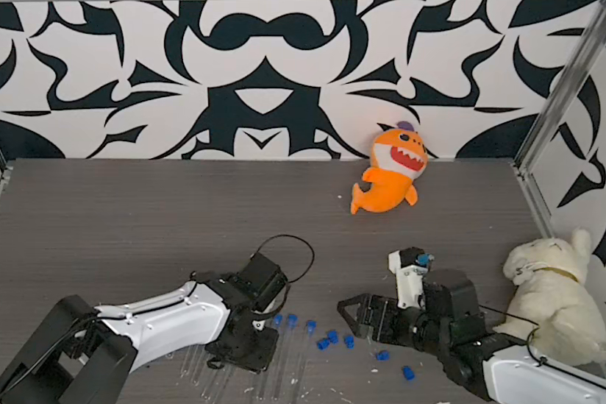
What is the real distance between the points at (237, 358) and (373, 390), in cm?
24.9
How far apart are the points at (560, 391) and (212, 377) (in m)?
0.519
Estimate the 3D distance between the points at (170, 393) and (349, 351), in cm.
31.0
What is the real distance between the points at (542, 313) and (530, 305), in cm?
1.9
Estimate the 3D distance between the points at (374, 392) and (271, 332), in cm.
21.7
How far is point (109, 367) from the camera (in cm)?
48.3
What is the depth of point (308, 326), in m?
0.976
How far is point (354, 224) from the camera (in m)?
1.123
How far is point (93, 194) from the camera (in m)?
1.235
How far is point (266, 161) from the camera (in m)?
1.264
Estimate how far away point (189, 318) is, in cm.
60.6
